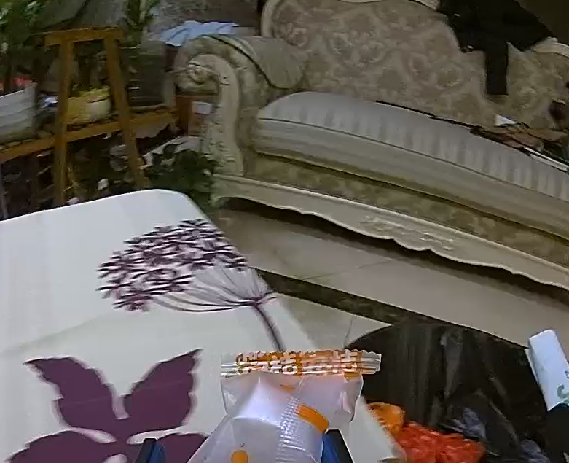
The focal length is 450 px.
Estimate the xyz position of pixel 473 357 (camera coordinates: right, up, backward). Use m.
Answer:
(0.193, -0.117, -0.411)

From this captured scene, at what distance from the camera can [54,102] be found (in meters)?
1.086

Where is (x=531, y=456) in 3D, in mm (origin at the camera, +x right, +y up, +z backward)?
(250, -201, -348)

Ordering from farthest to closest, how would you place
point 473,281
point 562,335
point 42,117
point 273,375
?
point 473,281 > point 562,335 > point 42,117 > point 273,375

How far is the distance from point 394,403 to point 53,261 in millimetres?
324

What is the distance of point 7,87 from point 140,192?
0.916 meters

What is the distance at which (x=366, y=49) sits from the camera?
193.5 centimetres

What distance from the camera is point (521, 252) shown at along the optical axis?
1466 mm

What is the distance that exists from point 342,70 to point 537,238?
3.657 ft

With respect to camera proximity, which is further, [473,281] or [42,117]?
[473,281]

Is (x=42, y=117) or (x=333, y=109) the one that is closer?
(x=42, y=117)

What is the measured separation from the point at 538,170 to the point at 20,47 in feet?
5.353

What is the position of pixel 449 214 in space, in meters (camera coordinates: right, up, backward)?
(0.577, 0.080, -1.502)

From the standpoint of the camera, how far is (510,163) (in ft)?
4.564

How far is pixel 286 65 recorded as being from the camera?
1.841 m

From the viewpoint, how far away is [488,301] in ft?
4.860

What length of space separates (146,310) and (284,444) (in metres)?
0.181

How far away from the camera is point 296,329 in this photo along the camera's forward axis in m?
0.263

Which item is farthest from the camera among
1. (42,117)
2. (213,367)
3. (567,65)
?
(567,65)

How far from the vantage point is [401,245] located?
1600mm

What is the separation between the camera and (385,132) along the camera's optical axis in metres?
1.471

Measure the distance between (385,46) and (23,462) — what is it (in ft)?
6.854

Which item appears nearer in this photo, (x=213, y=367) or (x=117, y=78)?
(x=213, y=367)
